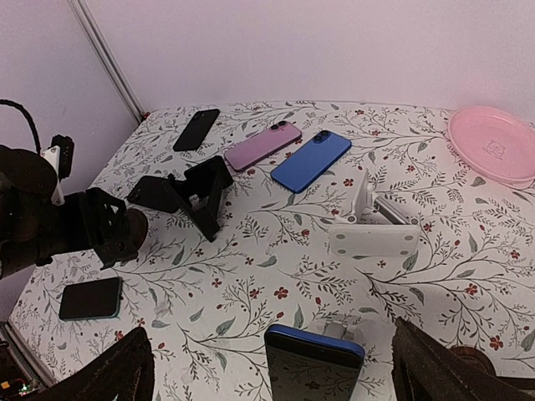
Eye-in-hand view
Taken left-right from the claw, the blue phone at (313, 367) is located 3.1 cm right.
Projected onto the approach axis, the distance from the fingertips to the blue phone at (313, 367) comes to 4.7 cm.
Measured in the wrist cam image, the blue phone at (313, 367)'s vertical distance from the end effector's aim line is 9.6 cm down.
